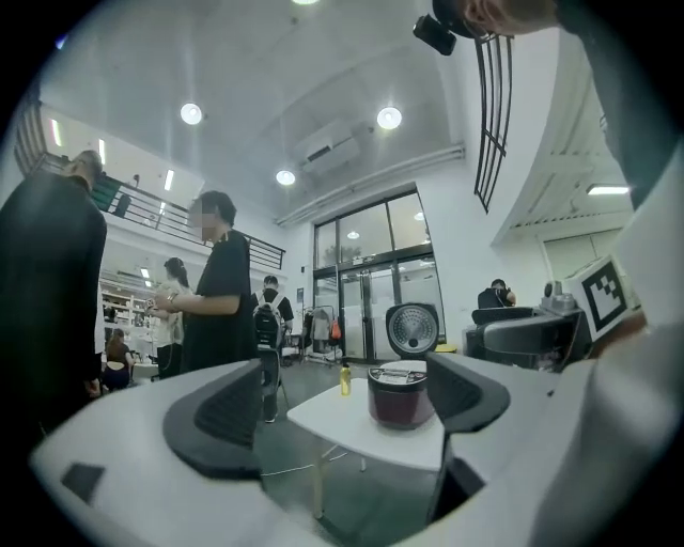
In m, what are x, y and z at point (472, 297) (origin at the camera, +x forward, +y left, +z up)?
(2.660, -2.460, -0.413)

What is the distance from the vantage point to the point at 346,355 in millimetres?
4087

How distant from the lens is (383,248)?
4.160 metres

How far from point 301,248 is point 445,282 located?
170.67 inches

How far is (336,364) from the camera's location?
12.424 feet

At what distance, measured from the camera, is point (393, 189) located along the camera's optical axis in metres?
4.029

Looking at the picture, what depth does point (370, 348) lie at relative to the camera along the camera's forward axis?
12.426ft

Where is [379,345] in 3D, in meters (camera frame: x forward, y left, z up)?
(3.690, -0.815, -1.681)

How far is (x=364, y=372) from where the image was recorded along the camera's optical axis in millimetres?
3204

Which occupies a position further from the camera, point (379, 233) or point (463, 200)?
point (379, 233)

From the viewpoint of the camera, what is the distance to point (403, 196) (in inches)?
162.74

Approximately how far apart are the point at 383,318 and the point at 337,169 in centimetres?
456.0

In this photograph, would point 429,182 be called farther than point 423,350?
Yes

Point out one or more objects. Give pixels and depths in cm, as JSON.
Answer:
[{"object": "cooker", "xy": [399, 395], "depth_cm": 40.0}]

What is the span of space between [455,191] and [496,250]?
164.7cm

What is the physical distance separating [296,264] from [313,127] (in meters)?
4.065

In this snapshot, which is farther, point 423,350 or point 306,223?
point 306,223

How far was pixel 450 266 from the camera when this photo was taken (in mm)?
3021
